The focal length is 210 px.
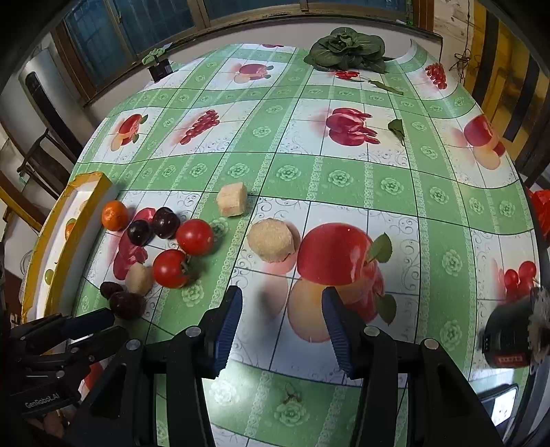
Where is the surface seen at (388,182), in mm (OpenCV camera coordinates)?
(101, -51, 175)

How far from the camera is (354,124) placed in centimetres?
22.1

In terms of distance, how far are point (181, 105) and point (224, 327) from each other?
40.9 centimetres

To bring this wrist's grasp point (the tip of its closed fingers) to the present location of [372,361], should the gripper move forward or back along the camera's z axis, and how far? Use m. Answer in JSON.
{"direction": "back", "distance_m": 0.071}

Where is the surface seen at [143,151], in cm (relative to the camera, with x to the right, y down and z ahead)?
(-23.2, -14.4, 28.1)

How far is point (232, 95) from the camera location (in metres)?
0.314

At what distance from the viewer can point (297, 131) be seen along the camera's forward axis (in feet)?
0.741

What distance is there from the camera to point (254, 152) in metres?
0.218

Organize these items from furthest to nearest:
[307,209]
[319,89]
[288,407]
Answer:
[319,89] → [307,209] → [288,407]

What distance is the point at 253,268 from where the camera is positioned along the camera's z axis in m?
0.158

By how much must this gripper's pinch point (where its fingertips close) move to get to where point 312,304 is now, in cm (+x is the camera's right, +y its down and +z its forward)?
(2.0, 1.0, 0.9)

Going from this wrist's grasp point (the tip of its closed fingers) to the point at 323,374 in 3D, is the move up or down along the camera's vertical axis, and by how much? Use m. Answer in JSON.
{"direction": "down", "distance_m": 0.054}

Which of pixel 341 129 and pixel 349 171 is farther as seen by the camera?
pixel 341 129

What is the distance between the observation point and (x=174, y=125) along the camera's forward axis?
298mm

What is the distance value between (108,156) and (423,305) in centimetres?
50.9

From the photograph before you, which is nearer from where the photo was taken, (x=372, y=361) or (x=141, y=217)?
(x=372, y=361)

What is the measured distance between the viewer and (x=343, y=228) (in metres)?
0.161

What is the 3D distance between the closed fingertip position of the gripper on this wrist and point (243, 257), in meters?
0.049

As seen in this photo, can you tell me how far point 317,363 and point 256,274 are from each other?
0.253ft

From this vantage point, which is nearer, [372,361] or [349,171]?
[372,361]

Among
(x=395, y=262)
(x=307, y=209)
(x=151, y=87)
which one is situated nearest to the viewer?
(x=395, y=262)

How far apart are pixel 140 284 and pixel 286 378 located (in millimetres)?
139

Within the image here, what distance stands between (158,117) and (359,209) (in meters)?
0.388

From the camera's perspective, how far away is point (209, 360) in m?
0.063

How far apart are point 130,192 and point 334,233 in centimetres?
26.4

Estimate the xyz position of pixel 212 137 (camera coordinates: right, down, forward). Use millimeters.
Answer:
(-90, -130, 247)

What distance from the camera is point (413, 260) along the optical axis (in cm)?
13.9
